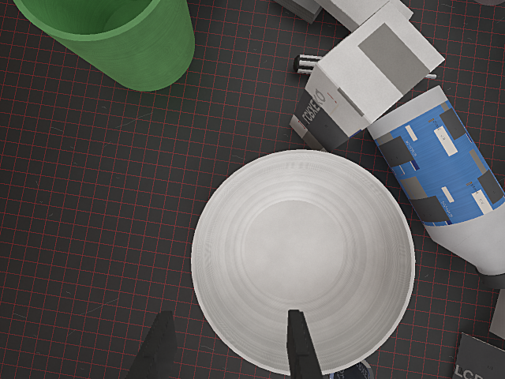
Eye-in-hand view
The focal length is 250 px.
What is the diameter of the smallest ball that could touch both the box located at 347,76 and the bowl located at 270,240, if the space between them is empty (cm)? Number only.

0.6

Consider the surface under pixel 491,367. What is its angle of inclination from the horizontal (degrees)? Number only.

45

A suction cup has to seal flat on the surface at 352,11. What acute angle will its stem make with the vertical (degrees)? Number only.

10

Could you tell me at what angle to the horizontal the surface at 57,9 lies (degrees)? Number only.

85

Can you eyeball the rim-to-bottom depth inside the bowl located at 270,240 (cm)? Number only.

5.1

